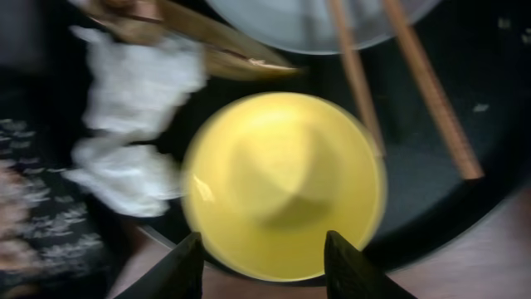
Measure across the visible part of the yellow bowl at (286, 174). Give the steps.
Real size ≈ 12.2 cm
Edge pixels: (284, 93), (284, 281)
Size in pixels = 281 - 93 = 188 px
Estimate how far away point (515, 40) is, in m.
0.18
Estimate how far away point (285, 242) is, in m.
0.20
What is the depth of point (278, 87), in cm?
20.1
